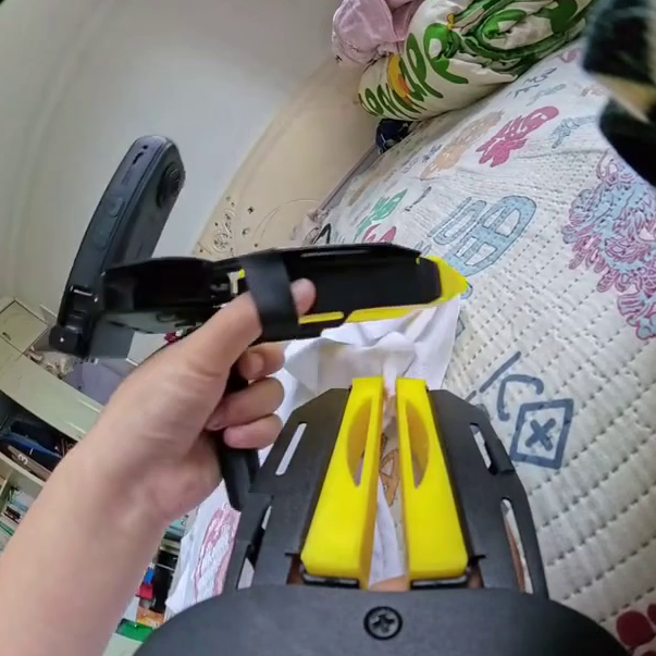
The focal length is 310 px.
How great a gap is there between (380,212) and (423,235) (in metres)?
0.383

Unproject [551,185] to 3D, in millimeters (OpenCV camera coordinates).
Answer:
(201, -149, 233)

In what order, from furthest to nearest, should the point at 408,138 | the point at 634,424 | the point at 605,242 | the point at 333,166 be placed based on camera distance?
the point at 333,166 > the point at 408,138 > the point at 605,242 > the point at 634,424

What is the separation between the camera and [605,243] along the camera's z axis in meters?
0.149

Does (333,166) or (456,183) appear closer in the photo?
(456,183)

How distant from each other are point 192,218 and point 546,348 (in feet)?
9.061

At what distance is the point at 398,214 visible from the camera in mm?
599

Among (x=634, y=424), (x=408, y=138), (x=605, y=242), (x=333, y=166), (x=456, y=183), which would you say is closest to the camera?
(x=634, y=424)

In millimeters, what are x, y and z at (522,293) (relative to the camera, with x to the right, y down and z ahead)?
(137, -31, 194)

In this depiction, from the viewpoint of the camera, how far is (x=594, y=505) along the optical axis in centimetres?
8.2

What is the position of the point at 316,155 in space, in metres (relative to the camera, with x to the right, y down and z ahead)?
(-0.128, -1.232, 2.080)

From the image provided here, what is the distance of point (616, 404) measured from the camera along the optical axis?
3.86 inches

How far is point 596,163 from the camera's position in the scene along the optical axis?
190mm

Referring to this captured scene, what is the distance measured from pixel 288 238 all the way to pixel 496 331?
224.0cm

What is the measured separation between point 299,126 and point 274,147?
8.99 inches

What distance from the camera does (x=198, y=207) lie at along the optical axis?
238.7cm

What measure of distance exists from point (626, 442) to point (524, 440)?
0.055 meters

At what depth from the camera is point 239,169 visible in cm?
222.4

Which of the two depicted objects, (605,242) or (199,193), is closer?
(605,242)

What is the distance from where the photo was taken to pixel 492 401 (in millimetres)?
166

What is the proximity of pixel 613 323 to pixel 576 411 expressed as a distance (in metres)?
0.055

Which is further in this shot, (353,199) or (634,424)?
(353,199)

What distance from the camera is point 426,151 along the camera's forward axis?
0.806 metres
